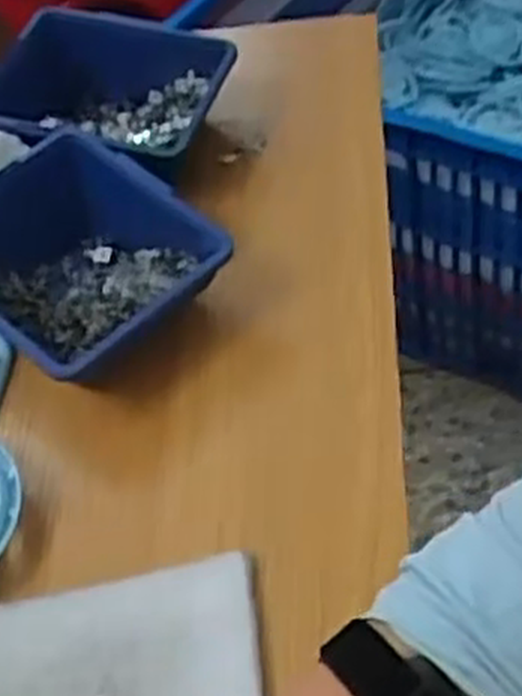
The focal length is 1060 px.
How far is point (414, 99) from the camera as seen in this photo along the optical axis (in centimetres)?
154.9

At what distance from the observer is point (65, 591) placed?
490 mm

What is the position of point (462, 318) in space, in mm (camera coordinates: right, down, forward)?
(255, -37, 1328)

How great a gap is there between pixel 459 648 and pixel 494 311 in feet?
3.227

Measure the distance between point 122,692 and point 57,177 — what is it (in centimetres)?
29.3

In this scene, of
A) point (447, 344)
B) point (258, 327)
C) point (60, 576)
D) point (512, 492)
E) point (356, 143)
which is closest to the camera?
point (512, 492)

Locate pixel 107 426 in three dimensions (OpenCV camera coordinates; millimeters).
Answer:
(-80, 42, 566)

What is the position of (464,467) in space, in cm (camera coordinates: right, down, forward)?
(26.1, 15.3, 134.5)

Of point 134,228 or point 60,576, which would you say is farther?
point 134,228

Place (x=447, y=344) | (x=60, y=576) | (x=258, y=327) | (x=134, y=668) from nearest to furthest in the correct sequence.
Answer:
(x=134, y=668), (x=60, y=576), (x=258, y=327), (x=447, y=344)

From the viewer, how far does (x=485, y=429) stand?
1364 millimetres

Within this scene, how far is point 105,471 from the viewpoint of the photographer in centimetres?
55.1

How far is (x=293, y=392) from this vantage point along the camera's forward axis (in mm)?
578

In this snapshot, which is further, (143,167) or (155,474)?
(143,167)

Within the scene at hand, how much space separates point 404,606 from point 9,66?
1.482 ft

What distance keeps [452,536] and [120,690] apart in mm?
161

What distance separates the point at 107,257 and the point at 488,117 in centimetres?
102.7

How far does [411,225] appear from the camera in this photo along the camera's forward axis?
128.7 centimetres

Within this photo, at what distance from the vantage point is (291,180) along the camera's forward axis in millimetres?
668

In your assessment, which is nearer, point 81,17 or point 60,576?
point 60,576

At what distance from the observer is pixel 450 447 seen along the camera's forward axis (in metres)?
1.356

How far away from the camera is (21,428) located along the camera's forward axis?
1.835 feet

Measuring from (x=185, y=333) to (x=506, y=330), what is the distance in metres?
0.763
